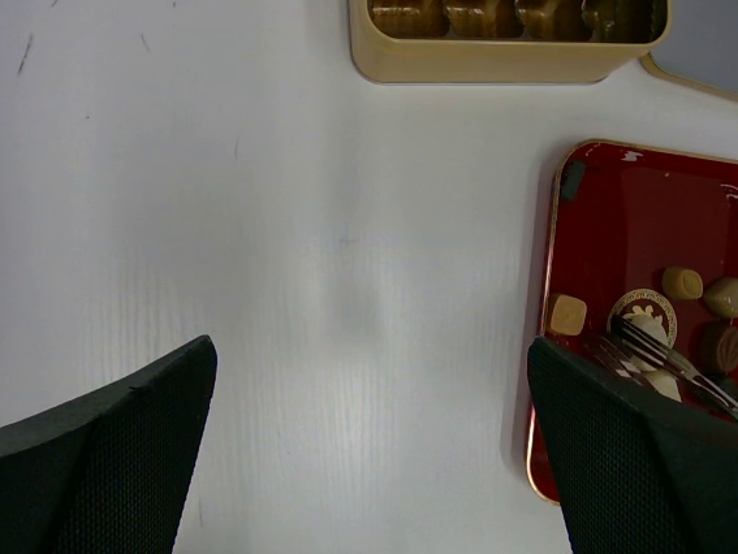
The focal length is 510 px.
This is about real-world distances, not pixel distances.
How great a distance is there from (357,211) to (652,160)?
0.667ft

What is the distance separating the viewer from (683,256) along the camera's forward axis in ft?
1.157

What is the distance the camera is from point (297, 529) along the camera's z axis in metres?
0.316

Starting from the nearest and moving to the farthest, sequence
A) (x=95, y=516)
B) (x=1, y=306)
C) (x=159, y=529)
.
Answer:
(x=95, y=516) < (x=159, y=529) < (x=1, y=306)

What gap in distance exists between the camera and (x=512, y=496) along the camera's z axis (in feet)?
1.104

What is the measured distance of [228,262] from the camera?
310 mm

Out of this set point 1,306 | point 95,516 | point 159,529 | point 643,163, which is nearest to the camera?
point 95,516

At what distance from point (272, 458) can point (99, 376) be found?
0.113 m

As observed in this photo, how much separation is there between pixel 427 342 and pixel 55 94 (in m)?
0.264

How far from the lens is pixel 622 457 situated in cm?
9.1

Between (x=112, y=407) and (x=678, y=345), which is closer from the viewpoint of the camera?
(x=112, y=407)

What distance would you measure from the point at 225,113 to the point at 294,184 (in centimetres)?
5.8

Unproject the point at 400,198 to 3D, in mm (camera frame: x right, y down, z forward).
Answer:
(20, -50, 325)

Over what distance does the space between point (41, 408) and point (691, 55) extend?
0.479 meters

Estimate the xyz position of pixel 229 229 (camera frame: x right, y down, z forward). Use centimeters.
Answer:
(-8.4, -2.8, 31.0)

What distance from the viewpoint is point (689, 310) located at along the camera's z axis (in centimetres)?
35.3

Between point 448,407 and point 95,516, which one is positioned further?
point 448,407

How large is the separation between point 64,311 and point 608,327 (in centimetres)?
34.4

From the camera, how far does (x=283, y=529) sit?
1.032 feet

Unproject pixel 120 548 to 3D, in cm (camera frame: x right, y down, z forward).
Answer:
(-4.7, 5.1, 9.5)

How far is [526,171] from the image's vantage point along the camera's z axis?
1.107 feet

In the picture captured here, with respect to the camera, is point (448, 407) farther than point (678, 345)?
No

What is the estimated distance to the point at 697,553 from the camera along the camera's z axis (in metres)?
0.070
